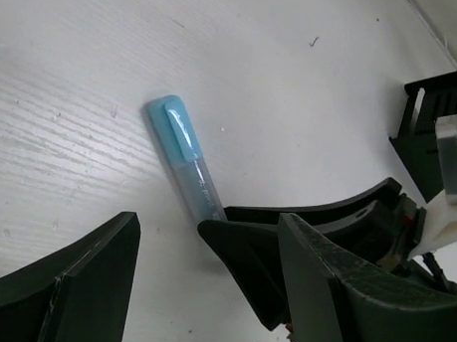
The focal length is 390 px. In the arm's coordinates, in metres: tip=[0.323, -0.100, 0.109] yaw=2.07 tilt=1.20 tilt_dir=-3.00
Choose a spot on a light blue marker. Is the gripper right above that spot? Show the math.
Light blue marker: at (170, 119)
Where the gripper would land: (94, 228)
Error right in the image ≈ 0.039 m
Error up in the image ≈ 0.069 m
Image right, in the arm's axes = (cos(yaw), sin(yaw)) = (cos(2.07), sin(2.07)) = (-0.479, 0.878)
Image up, in the arm's axes = (-sin(yaw), cos(yaw)) = (-0.878, -0.479)
Move = error right × image right + error up × image up = 0.039 × (-0.479, 0.878) + 0.069 × (-0.878, -0.479) = (-0.079, 0.001) m
Target = tip + move = (0.323, -0.100) + (-0.079, 0.001) = (0.244, -0.099) m
Distance to move = √((-0.079)² + 0.001²) = 0.079 m
Lined up (within 0.02 m)? 0.079 ≥ 0.02, so no
